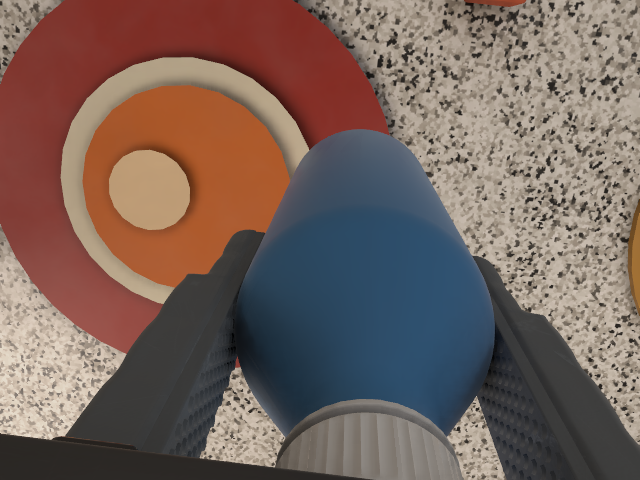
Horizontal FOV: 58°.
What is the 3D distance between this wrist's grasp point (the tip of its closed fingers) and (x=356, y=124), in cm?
30.3

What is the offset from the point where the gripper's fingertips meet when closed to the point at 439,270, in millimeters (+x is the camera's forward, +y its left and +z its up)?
(-77, -13, 5)

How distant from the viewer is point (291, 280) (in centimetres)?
13.0

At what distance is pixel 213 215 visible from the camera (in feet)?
1.655

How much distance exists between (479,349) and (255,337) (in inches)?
2.02

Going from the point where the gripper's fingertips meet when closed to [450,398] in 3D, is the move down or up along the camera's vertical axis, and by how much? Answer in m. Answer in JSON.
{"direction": "down", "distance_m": 0.020}

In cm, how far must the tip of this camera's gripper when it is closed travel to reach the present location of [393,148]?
6.1

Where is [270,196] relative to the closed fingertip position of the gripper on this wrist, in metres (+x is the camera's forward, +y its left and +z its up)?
(0.290, 0.056, 0.049)

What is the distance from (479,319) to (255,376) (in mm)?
53

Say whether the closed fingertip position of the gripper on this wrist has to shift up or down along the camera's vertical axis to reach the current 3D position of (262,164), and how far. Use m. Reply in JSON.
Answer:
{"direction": "up", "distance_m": 0.076}

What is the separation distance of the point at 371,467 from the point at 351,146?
163 millimetres

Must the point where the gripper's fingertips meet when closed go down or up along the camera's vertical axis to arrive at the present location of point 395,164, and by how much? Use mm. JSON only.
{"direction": "up", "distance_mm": 39}

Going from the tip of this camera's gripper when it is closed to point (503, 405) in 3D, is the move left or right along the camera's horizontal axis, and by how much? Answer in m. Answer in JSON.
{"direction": "right", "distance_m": 0.030}

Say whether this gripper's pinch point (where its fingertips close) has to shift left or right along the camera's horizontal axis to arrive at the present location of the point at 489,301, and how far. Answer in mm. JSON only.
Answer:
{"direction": "right", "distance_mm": 28}

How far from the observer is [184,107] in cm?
47.7

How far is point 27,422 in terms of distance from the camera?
0.604 metres

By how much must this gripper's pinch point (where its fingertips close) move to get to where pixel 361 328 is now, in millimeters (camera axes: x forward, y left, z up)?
(-93, 5, -5)

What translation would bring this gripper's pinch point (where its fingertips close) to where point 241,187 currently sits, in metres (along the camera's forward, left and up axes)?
(0.288, 0.081, 0.057)

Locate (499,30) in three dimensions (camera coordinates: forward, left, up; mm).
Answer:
(470, -145, 169)

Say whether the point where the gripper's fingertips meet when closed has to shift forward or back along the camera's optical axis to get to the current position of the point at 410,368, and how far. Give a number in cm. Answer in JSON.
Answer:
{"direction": "back", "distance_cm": 9.7}
